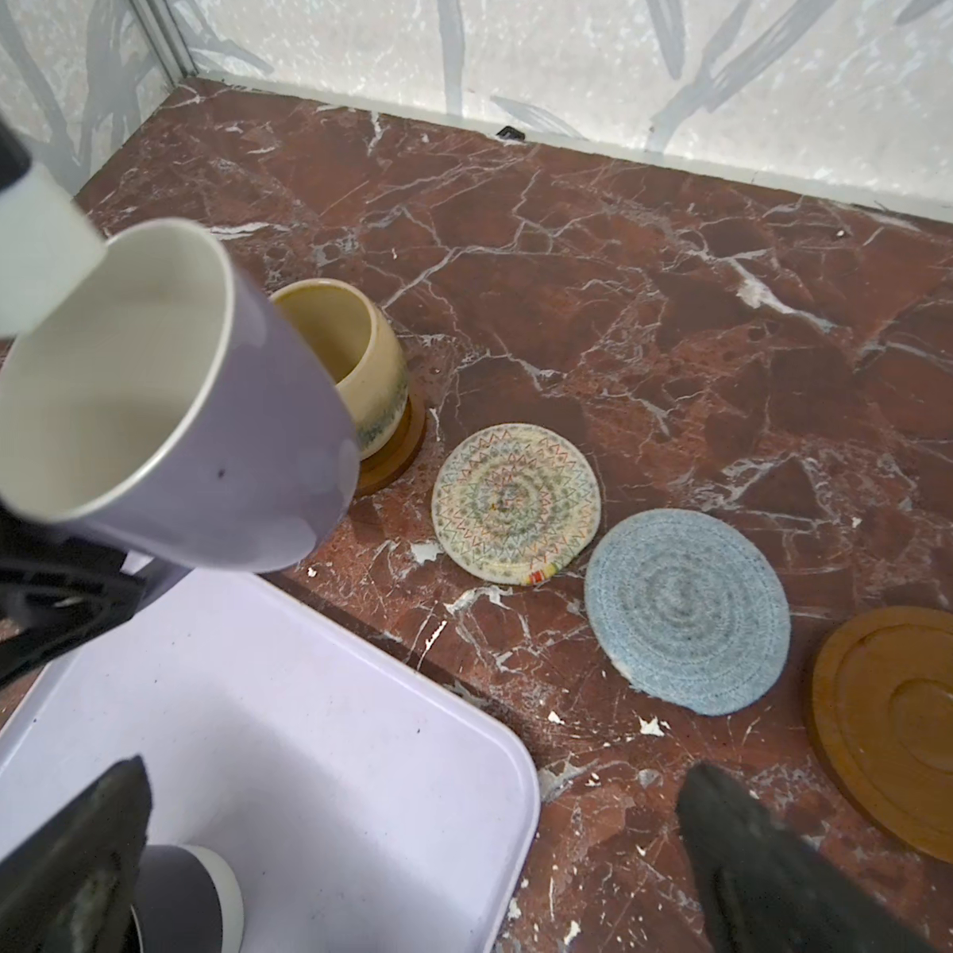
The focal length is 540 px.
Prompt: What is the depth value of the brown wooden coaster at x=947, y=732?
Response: About 25.8 cm.

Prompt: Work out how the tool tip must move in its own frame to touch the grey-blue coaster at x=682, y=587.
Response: 15.6 cm right / 10.1 cm down / 18.9 cm forward.

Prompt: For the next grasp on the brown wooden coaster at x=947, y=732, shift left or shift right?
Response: Right.

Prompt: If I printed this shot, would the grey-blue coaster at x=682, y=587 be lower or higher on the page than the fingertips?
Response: Higher.

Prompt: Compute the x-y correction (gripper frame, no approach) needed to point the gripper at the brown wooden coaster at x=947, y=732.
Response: 25.9 cm right / 12.9 cm down.

